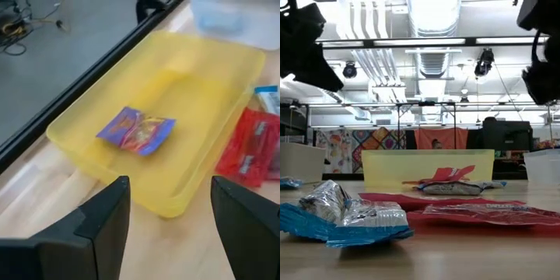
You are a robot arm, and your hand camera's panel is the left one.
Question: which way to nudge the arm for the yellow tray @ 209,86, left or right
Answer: right

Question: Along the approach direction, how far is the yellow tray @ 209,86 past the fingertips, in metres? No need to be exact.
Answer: 0.32 metres

